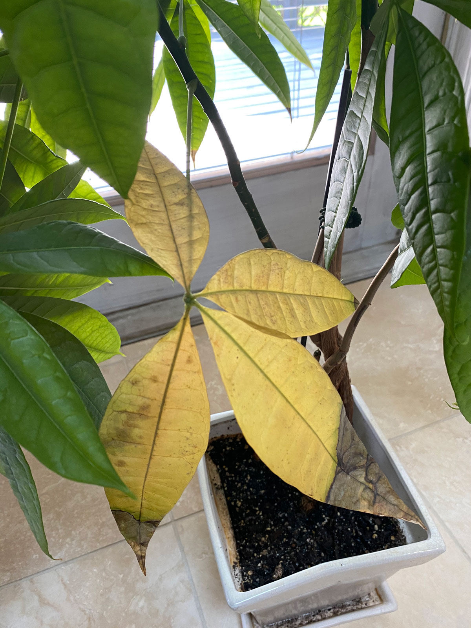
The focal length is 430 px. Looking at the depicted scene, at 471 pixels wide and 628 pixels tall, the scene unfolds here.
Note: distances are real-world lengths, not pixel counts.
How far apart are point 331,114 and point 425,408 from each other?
774 millimetres

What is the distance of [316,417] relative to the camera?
255 millimetres

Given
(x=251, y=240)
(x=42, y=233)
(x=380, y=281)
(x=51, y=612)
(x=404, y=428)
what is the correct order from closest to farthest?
(x=42, y=233), (x=380, y=281), (x=51, y=612), (x=404, y=428), (x=251, y=240)

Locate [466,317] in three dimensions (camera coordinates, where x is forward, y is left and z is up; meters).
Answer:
(0.23, -0.12, 0.00)

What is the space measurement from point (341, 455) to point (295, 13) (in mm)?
939

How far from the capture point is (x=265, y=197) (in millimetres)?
1145

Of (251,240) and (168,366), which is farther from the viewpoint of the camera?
(251,240)

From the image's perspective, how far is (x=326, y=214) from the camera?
281 millimetres

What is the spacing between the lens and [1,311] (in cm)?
23

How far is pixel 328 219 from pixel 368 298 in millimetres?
194

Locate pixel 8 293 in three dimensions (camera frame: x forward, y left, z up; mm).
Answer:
(360, 188, 17)

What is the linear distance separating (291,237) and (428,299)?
418 mm

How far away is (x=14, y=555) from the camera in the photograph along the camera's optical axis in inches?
31.2

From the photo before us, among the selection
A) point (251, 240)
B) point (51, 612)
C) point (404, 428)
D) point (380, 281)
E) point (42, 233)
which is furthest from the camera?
point (251, 240)

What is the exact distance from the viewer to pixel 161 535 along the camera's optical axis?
82 centimetres

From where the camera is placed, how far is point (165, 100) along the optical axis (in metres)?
1.00

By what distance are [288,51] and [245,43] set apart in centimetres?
16

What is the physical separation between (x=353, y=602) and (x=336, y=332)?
485 mm

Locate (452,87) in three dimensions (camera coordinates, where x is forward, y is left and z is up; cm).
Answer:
(21, -11, 11)

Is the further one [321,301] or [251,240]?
[251,240]

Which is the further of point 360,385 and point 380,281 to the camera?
point 360,385

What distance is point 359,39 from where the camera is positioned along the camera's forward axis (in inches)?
14.5

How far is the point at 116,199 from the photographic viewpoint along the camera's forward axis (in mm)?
1022
